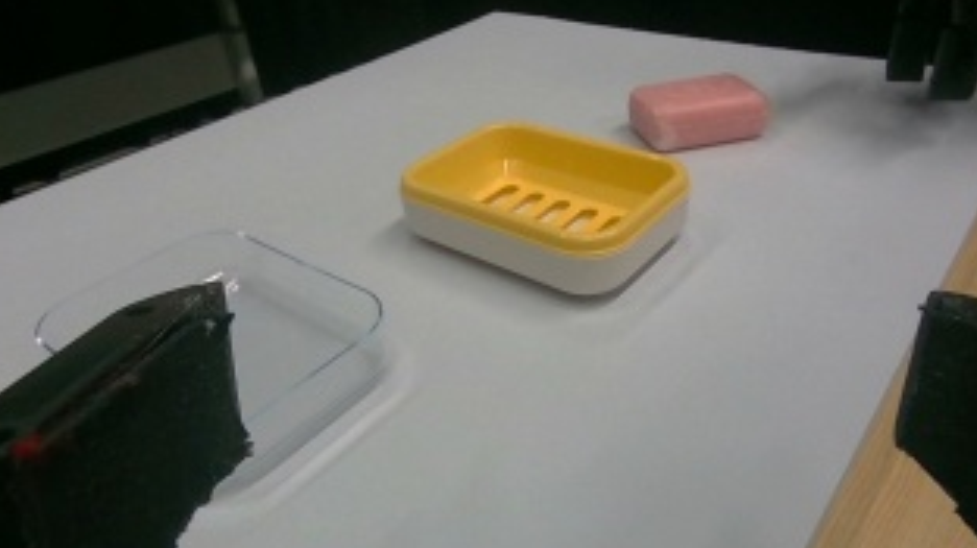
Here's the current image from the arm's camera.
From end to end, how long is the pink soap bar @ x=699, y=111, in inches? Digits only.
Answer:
3.4
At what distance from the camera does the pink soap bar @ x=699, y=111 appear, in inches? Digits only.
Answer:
16.4
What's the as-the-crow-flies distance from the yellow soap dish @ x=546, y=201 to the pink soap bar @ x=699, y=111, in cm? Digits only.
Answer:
12.5
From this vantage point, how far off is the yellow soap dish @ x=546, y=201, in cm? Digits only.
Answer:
36.8
